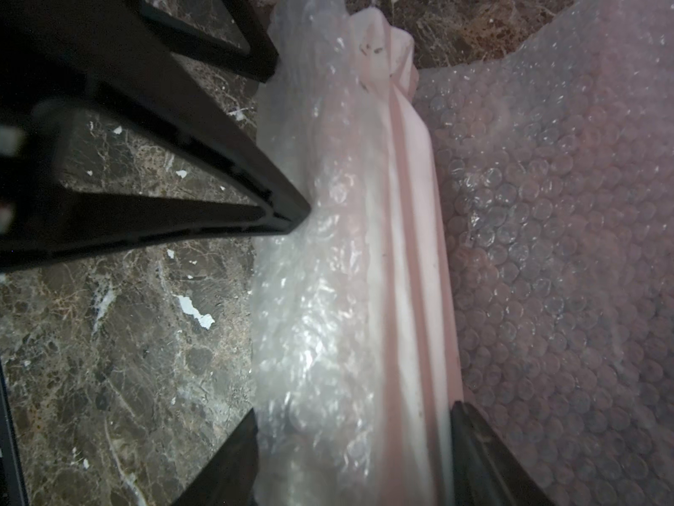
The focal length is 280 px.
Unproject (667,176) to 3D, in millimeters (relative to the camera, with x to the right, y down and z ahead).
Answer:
(181, -39, 142)

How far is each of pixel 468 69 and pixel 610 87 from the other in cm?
8.1

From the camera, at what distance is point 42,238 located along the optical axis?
0.212ft

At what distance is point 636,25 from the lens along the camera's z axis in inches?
6.25

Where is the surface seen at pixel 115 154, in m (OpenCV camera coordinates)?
(-0.168, -0.070, 0.230)

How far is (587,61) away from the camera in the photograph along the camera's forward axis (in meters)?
0.161

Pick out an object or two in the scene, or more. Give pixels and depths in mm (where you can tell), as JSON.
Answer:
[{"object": "fluted vase", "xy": [412, 262]}, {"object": "flat bubble wrap sheet", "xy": [591, 284], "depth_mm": 142}]

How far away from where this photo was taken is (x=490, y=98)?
177 millimetres

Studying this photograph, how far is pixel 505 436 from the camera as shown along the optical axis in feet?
0.448

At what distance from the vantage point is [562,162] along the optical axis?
152 mm

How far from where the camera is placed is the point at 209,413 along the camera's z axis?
0.563 feet

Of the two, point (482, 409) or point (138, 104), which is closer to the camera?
point (138, 104)

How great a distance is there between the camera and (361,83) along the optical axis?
0.105 meters

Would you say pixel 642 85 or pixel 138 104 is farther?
pixel 642 85

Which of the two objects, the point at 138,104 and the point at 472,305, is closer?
the point at 138,104

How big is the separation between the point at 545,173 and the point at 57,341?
326mm

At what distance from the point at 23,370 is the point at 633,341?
1.216ft
